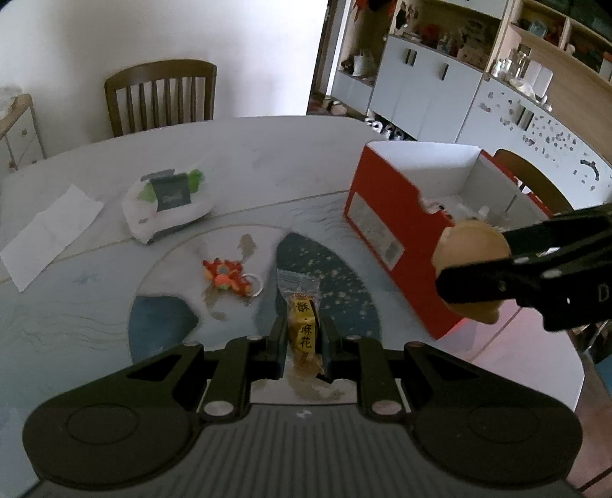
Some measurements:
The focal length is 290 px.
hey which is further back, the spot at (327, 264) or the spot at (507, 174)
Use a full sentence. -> Between the spot at (327, 264) and the spot at (507, 174), the object deeper in the scene is the spot at (507, 174).
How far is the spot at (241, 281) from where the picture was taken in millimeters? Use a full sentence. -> The range from the camera to the spot at (241, 281) is 272 mm.
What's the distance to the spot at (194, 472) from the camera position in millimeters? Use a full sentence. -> The spot at (194, 472) lies at roughly 38 mm from the camera.
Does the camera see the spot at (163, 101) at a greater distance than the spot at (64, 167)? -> yes
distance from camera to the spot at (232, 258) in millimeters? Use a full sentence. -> From the viewpoint of this photo, the spot at (232, 258) is 303 mm away.
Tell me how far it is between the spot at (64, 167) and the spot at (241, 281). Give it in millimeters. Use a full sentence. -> The spot at (241, 281) lies at a distance from the spot at (64, 167) of about 422 mm.
